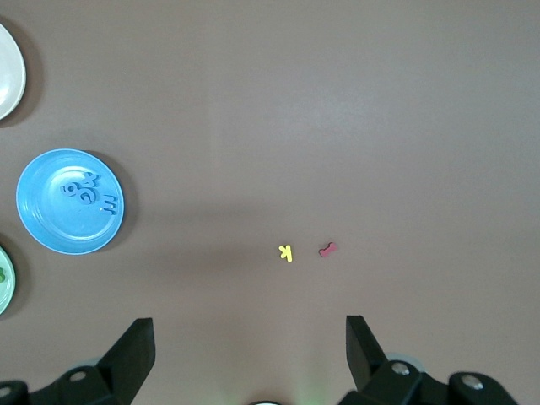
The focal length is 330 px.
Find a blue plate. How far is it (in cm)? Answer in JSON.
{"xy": [70, 198], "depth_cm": 61.2}
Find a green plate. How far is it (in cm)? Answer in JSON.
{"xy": [6, 266], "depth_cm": 62.3}
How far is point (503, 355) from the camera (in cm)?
67.6
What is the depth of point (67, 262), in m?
0.642
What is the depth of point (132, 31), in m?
0.576
